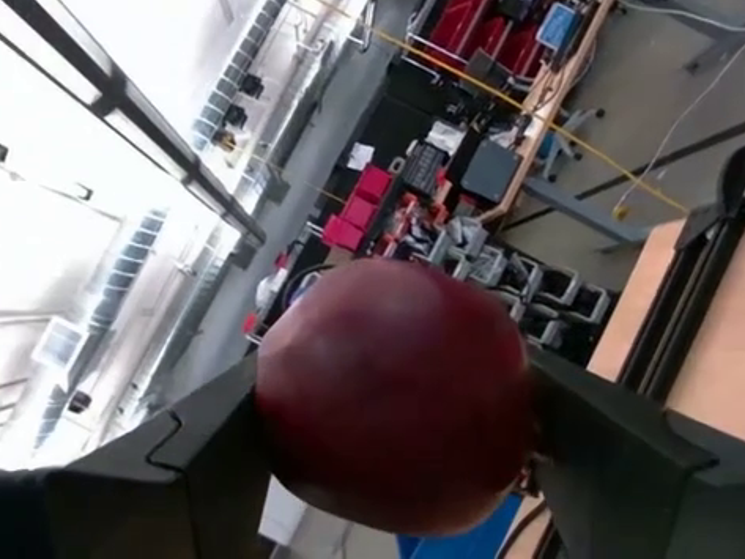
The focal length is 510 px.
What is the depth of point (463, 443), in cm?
7.6
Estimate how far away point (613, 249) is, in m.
2.596
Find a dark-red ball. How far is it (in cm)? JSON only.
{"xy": [392, 392], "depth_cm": 7.6}
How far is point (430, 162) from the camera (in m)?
4.380
